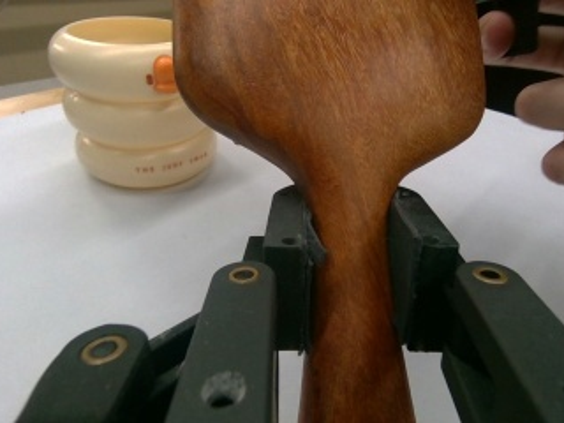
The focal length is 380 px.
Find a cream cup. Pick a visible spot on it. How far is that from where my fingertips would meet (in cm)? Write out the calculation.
Where the fingertips would meet: at (339, 218), depth ~ 11.2 cm
Cream cup: at (155, 168), depth ~ 26.5 cm
Forward = object depth - fingertip depth = 26.5 - 11.2 = 15.3 cm
Right of the fingertips ~ -11.3 cm
Down from the fingertips ~ -3.2 cm
Distance = sqrt(forward**2 + right**2 + down**2) = sqrt(15.3**2 + (-11.3)**2 + (-3.2)**2) = 19.3 cm
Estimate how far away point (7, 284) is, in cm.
20.3
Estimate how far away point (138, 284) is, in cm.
21.1
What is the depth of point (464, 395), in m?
0.064
